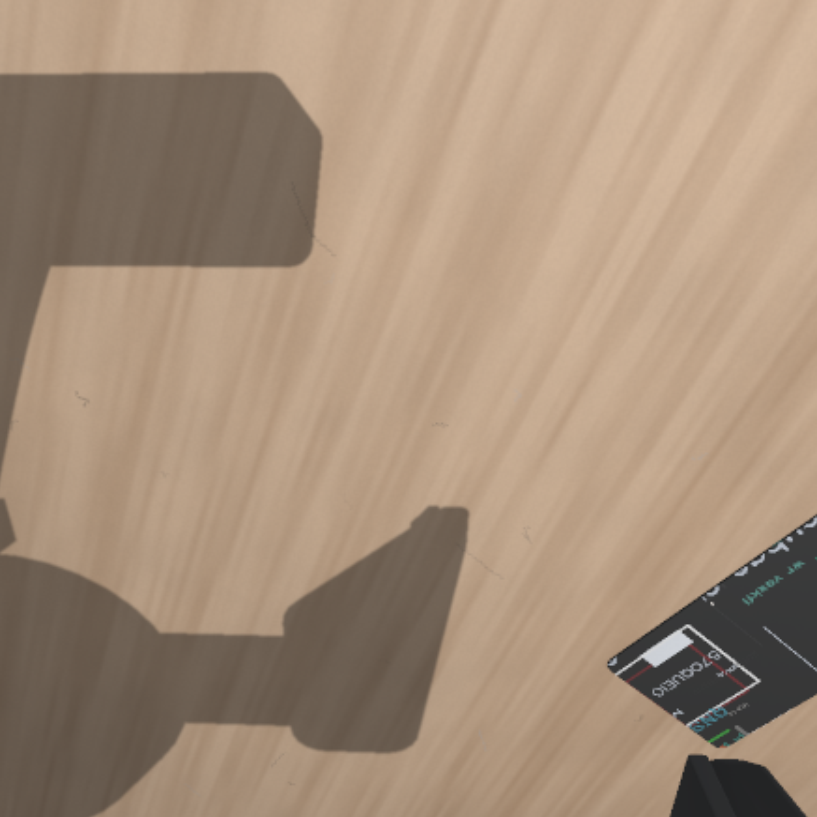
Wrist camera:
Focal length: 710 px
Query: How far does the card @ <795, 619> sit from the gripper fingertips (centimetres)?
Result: 16.8 centimetres
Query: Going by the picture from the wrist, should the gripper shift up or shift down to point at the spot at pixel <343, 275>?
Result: Up
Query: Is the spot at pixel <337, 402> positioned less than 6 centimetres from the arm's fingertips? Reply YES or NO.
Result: NO
